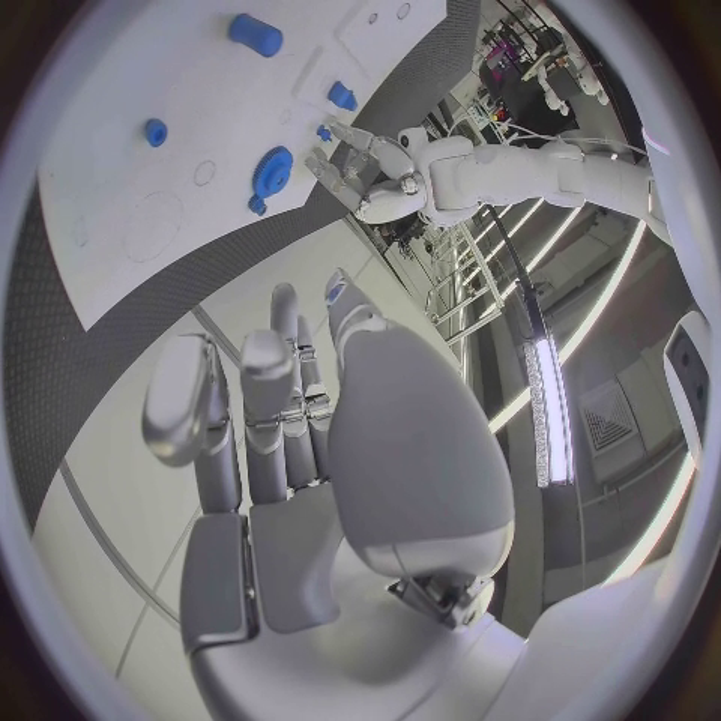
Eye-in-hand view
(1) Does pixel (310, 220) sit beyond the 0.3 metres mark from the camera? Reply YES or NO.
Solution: YES.
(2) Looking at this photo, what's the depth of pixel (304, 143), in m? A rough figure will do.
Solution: 0.21 metres.
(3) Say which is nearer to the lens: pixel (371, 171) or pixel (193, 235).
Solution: Pixel (193, 235).
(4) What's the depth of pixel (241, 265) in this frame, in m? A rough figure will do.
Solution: 0.34 metres.
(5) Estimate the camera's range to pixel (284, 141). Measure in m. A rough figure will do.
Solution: 0.19 metres.
